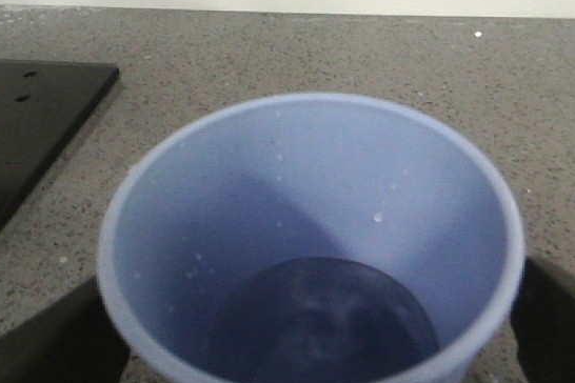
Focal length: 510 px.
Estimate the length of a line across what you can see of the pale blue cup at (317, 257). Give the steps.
True span ≈ 8.1 cm
Edges: (98, 257), (522, 257)
Span in the image = 522 − 98 = 424 px
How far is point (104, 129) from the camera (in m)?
0.304
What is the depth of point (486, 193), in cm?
11.4
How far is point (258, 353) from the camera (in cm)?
14.0
